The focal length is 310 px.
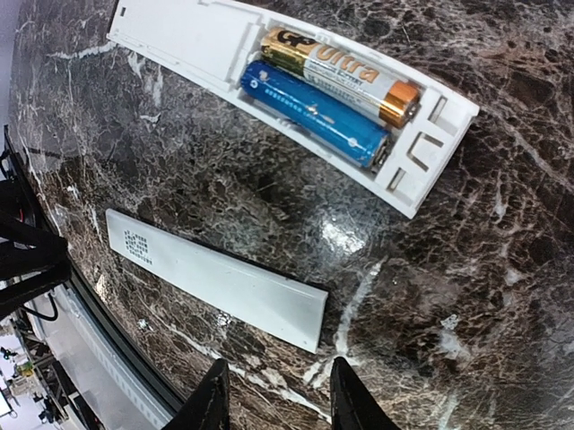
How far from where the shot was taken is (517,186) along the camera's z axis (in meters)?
0.065

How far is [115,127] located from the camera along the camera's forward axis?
0.160 metres

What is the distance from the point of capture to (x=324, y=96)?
70 mm

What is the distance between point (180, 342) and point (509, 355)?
17.2 centimetres

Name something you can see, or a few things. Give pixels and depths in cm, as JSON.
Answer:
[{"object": "dark marbled counter", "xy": [448, 270], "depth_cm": 8.1}, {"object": "remote control", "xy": [188, 39], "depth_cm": 8.5}]

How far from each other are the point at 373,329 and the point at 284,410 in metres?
0.077

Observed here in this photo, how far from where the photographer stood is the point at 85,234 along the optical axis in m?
0.221

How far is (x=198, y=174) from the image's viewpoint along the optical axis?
128 mm

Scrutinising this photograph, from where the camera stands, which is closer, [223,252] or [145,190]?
[223,252]

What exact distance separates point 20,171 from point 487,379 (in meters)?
0.547

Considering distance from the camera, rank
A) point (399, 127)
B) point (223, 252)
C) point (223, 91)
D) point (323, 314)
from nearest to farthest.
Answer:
1. point (399, 127)
2. point (223, 91)
3. point (323, 314)
4. point (223, 252)

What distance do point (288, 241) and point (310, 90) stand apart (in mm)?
57

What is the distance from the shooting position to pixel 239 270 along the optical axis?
0.402 feet

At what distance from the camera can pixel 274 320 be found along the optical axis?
11.8 cm

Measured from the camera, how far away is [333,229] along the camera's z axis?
100mm

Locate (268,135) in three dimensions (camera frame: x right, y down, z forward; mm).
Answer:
(-4, -28, 105)

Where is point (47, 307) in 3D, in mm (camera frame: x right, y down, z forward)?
(-402, 160, 414)
